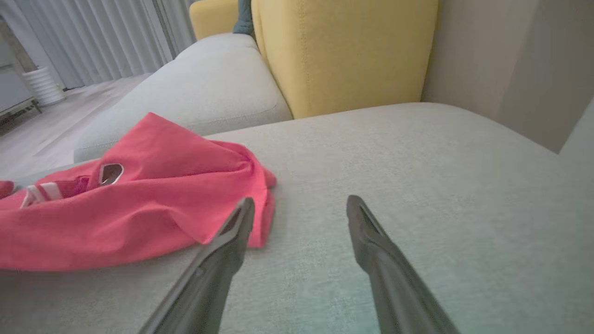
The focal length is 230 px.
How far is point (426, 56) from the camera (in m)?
0.49
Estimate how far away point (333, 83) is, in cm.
48.7
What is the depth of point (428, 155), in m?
0.27
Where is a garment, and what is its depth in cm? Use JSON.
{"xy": [139, 218], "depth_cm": 16.9}
